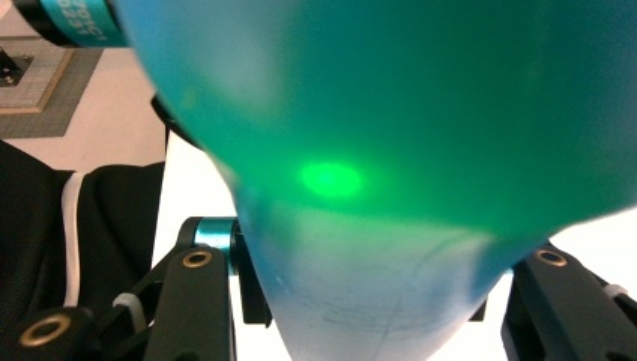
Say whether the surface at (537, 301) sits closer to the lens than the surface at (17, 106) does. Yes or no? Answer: yes
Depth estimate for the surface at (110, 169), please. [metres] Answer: 0.364 meters
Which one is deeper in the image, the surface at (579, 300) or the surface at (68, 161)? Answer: the surface at (68, 161)
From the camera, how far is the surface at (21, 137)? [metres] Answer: 1.122 meters
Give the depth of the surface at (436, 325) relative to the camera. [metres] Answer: 0.079 meters
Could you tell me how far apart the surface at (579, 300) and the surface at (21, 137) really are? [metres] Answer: 1.520 meters
